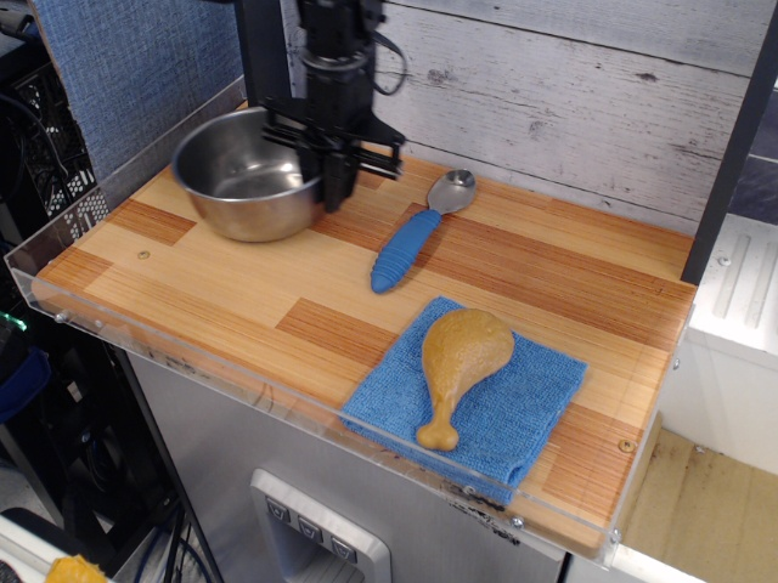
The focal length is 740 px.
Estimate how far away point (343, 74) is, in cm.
44.1
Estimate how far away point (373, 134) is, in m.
0.470
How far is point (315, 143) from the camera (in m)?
0.490
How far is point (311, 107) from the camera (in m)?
0.468
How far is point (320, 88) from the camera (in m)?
0.457
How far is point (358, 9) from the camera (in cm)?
43.0
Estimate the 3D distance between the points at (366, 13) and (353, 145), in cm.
8.7
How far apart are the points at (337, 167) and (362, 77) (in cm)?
5.9
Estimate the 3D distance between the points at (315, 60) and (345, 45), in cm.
2.1
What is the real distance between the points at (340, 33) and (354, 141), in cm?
7.4
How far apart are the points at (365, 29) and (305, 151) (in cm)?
9.2
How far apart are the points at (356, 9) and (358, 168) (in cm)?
10.7
